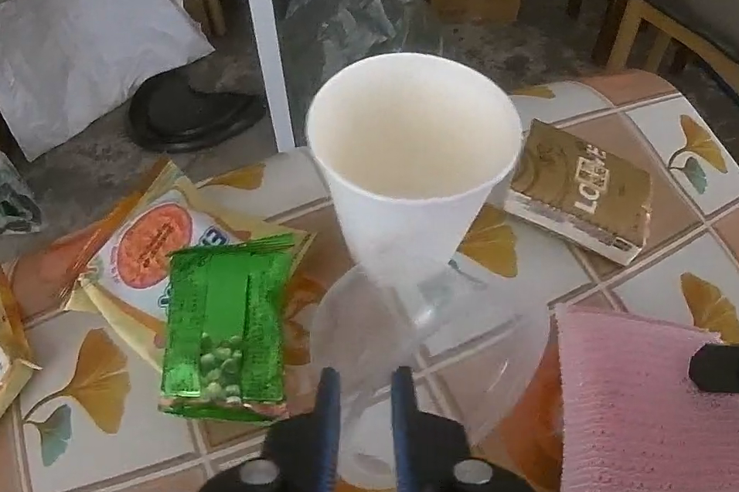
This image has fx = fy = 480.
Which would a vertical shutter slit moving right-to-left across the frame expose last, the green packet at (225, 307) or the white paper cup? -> The green packet.
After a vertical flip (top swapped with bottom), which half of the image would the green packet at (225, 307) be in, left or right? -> Left.
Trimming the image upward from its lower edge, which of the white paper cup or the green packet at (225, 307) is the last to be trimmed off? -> The white paper cup.
